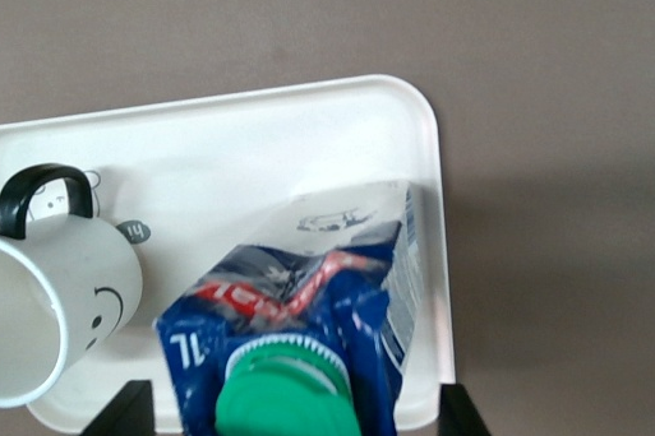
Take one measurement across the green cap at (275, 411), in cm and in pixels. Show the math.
Real size ≈ 3.2 cm
Edges: (217, 425), (350, 395)
Size in the image = √((350 - 217)² + (425 - 395)²) = 136 px
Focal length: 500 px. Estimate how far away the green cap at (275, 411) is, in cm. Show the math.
Depth = focal length · real size / size in the image = 500 · 3.2 / 136 = 11.8 cm
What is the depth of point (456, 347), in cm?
31.1
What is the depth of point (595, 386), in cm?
30.4
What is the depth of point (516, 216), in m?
0.29
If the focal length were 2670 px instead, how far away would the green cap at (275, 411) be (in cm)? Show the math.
Depth = focal length · real size / size in the image = 2670 · 3.2 / 136 = 62.8 cm
